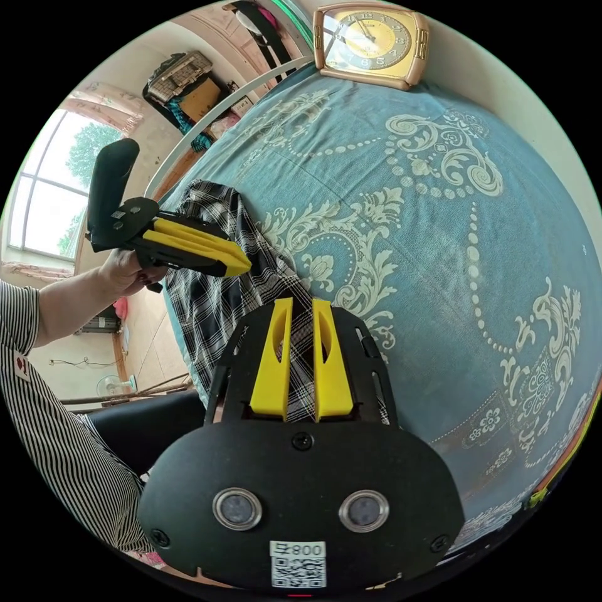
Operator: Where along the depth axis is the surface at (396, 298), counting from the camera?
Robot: 207 mm
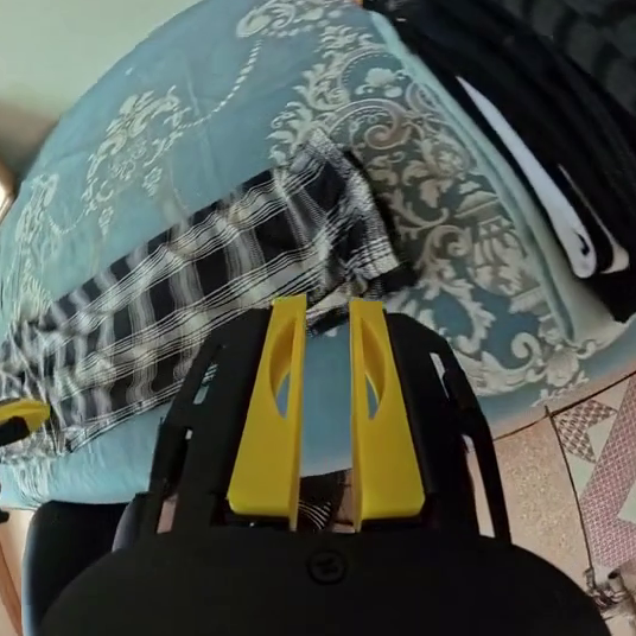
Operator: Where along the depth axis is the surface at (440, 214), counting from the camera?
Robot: 274 mm
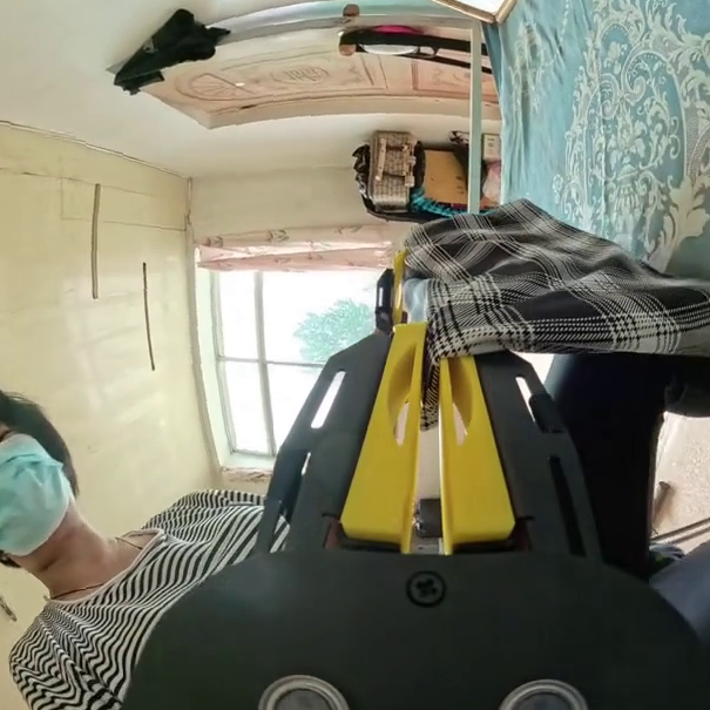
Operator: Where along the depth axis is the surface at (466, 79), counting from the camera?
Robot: 1393 mm
